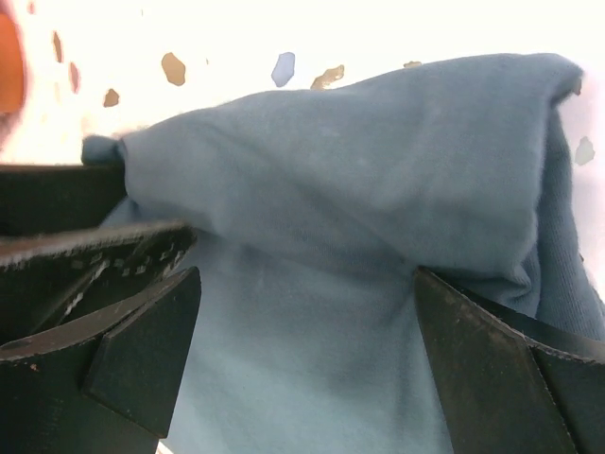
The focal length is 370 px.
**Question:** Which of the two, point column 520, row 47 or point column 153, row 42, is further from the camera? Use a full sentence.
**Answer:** Given point column 520, row 47 and point column 153, row 42, the farther one from the lens is point column 153, row 42.

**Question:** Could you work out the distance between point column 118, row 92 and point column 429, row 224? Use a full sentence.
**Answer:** Taking depth into account, point column 118, row 92 and point column 429, row 224 are 200 millimeters apart.

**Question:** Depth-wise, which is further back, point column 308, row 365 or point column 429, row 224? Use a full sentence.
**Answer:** Measured from the camera, the farther of point column 308, row 365 and point column 429, row 224 is point column 308, row 365.

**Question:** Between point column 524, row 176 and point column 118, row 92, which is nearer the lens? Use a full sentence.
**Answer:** Between point column 524, row 176 and point column 118, row 92, the nearer to the camera turns out to be point column 524, row 176.

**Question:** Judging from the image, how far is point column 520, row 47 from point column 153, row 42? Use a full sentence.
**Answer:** A string stretched from point column 520, row 47 to point column 153, row 42 would measure 174 millimeters.

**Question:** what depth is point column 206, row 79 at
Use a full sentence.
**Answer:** The distance between the lens and point column 206, row 79 is 184 millimeters.

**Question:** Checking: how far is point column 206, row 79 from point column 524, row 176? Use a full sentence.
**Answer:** distance from point column 206, row 79 to point column 524, row 176 is roughly 149 millimeters

